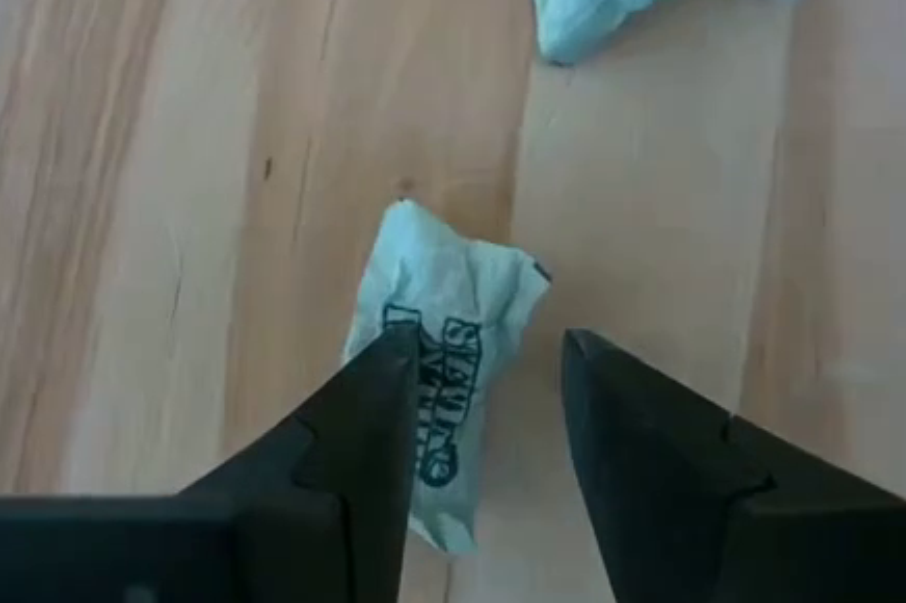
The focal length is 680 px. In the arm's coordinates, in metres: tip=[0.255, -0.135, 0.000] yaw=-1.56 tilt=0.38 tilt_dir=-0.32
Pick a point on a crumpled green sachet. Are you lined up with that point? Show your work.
Crumpled green sachet: at (441, 360)
Where the gripper would land: (491, 358)
Gap right in the picture: about -0.010 m
Gap up in the picture: about 0.001 m
Picture right, in the arm's axes = (cos(yaw), sin(yaw)) = (cos(-1.56), sin(-1.56)) = (0.011, -1.000)
Picture up, in the arm's axes = (-sin(yaw), cos(yaw)) = (1.000, 0.011)
Move = gap right * picture right + gap up * picture up = -0.010 * (0.011, -1.000) + 0.001 * (1.000, 0.011) = (0.001, 0.010) m
Target = tip + move = (0.255, -0.135) + (0.001, 0.010) = (0.256, -0.125) m
Distance to move = sqrt(0.001^2 + 0.010^2) = 0.010 m
Lined up (within 0.02 m)? 0.010 < 0.02, so yes
